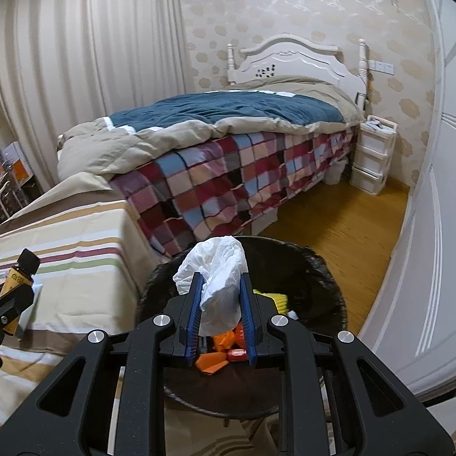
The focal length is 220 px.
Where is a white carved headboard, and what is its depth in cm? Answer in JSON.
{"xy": [282, 54], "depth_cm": 155.1}
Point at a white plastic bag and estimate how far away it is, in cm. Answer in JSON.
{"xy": [218, 259], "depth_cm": 11.7}
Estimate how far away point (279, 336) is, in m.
0.069
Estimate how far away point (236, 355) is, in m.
0.298
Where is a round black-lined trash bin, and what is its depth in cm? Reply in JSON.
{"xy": [239, 391], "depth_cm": 20.7}
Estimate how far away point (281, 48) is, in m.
1.523
